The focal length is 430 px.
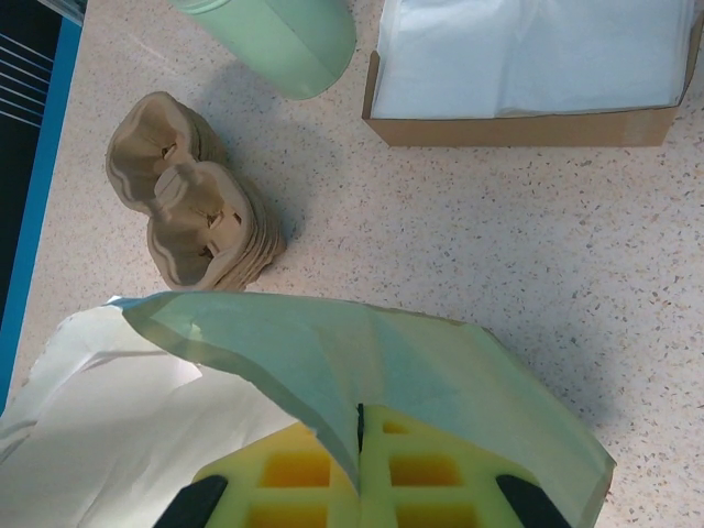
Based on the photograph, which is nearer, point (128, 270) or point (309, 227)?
point (309, 227)

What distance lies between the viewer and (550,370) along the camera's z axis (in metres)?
0.30

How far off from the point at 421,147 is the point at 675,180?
7.29 inches

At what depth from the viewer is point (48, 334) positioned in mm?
591

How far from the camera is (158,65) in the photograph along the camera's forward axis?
55.7 centimetres

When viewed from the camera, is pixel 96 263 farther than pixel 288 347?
Yes

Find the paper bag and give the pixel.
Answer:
[363,363]

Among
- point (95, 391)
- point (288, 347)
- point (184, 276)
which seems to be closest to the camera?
point (288, 347)

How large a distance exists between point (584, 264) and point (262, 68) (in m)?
0.32

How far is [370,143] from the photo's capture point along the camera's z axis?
397mm

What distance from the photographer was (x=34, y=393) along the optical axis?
10.4cm

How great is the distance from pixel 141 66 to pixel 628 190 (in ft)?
1.95

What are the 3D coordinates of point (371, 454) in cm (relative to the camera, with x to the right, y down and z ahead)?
(0.3, 3.0, 7.0)

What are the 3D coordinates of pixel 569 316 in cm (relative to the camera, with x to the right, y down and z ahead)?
(15.3, 3.4, 30.4)

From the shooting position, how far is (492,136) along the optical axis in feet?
1.07

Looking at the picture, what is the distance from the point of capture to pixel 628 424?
28.0cm

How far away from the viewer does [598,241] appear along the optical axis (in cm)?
30.2

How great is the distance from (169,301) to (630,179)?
31.8cm
